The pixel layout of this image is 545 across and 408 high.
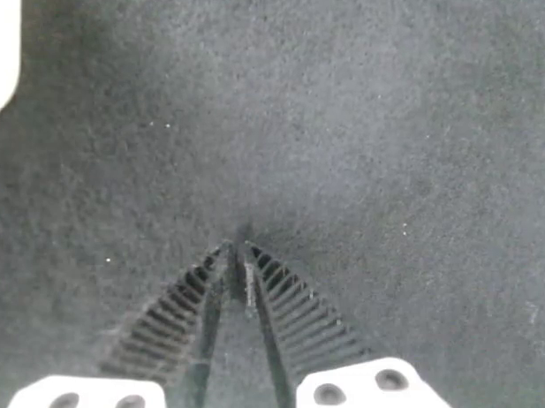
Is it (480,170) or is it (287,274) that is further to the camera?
(480,170)

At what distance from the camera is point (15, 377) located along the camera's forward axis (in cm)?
12.1

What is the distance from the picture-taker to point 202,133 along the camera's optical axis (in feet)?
0.394

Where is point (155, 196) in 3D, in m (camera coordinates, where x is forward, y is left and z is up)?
(0.121, 0.035, 0.002)

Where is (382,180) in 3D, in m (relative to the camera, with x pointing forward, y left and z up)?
(0.128, -0.035, 0.007)

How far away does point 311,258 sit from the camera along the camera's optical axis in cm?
12.8

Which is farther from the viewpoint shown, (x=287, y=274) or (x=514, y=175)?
(x=514, y=175)

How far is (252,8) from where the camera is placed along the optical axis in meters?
0.118

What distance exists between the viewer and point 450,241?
13.2 centimetres

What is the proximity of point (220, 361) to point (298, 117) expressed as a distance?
81 mm

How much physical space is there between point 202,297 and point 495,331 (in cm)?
10.2

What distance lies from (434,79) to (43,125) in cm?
11.8

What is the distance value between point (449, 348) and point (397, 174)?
0.061 metres

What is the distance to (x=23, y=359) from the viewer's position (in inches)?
4.75

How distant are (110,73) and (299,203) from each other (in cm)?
6.8

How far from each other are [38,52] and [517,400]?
0.190 meters

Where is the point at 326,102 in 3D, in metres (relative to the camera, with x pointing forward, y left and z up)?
(0.123, -0.016, 0.031)

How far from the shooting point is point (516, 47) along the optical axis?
127mm

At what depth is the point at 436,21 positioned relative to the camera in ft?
0.405

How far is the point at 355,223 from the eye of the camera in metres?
0.128
